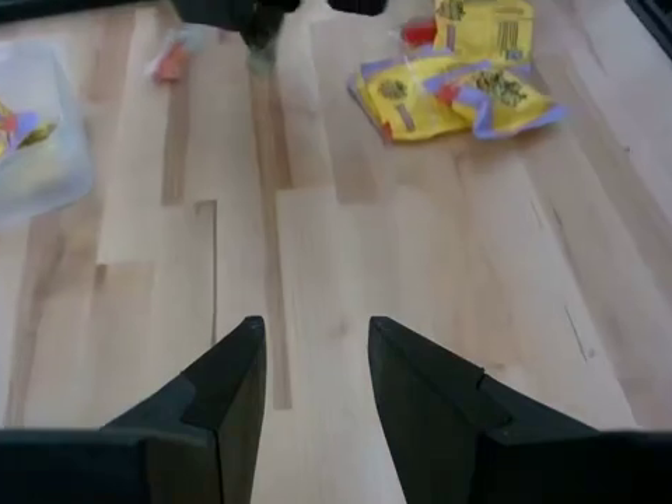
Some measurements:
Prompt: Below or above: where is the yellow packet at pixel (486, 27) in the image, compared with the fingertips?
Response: above

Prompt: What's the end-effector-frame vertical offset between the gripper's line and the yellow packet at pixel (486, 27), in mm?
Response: up by 107 millimetres

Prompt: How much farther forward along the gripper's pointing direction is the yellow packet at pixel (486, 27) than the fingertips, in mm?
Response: about 320 millimetres

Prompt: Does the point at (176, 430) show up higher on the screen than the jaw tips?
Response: no

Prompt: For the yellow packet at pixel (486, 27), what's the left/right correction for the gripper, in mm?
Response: right by 163 millimetres

